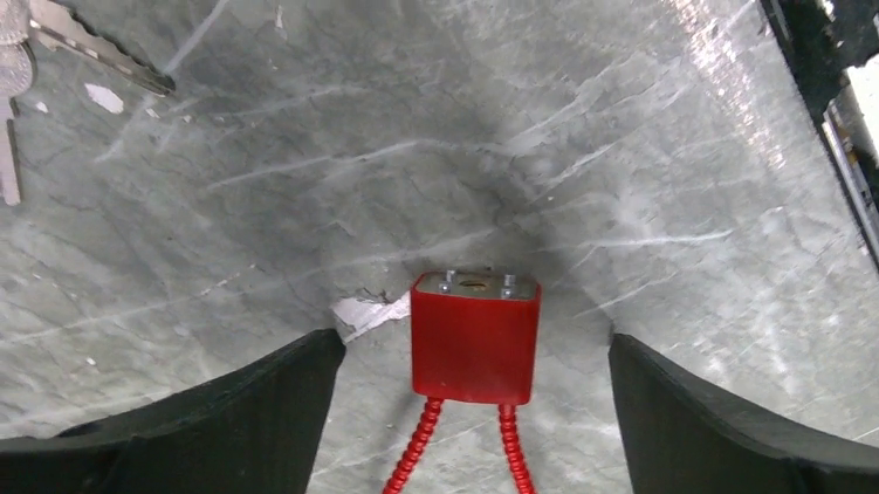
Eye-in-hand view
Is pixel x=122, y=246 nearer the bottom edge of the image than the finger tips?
No.
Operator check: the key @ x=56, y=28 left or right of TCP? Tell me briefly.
My answer: left.
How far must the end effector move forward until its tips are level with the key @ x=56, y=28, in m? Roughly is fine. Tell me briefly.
0.03 m from the fingertips.
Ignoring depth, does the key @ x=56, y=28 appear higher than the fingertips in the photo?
Yes.
